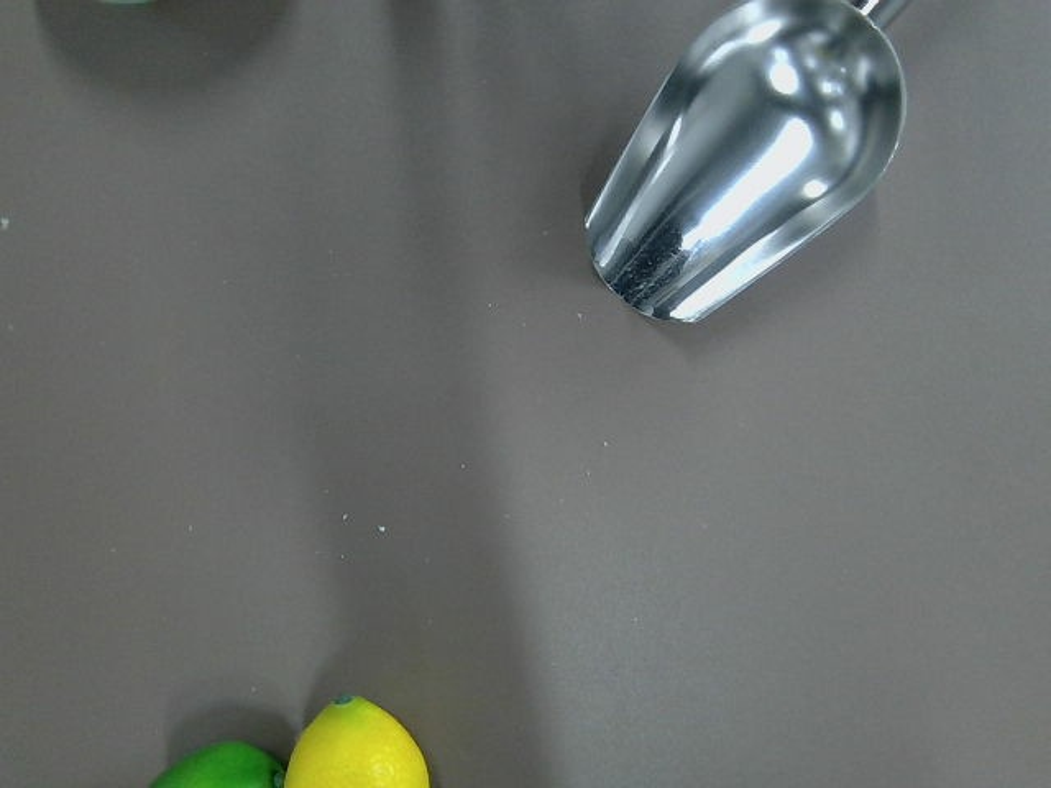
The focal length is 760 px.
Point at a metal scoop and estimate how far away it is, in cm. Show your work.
Pixel: (772, 127)
Edge pixels: (664, 84), (850, 208)
Apparent span = √((850 − 664)² + (208 − 84)²) = 224 px
Physical span ≈ 9.8 cm
Distance = focal length × physical span / apparent span = 760 × 9.8 / 224 = 33.3 cm
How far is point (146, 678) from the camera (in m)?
0.39
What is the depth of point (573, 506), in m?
0.37
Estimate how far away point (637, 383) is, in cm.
36.8
